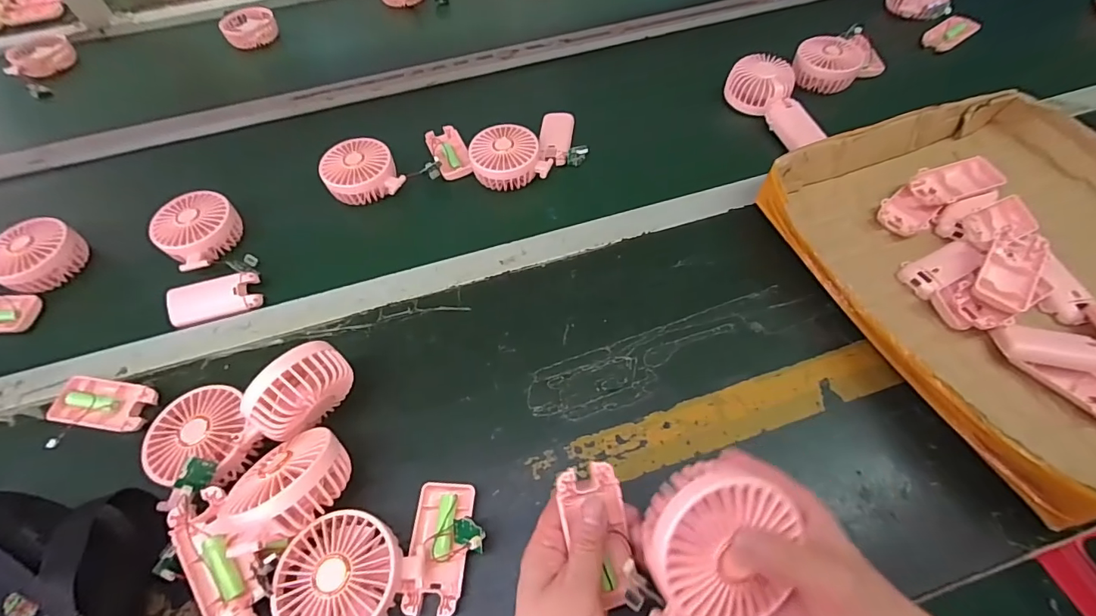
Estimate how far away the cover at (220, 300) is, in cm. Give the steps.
Edges: (166, 305), (260, 282)
Real size ≈ 10.8 cm
Size in pixels = √((260 − 166)² + (305 − 282)²) = 97 px
Focal length ≈ 470 px
Depth = focal length × real size / size in pixels = 470 × 10.8 / 97 = 52.3 cm
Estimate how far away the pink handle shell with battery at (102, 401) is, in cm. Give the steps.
Edges: (61, 390), (156, 405)
Real size ≈ 9.6 cm
Size in pixels = √((156 − 61)² + (405 − 390)²) = 96 px
Depth = focal length × real size / size in pixels = 470 × 9.6 / 96 = 47.0 cm
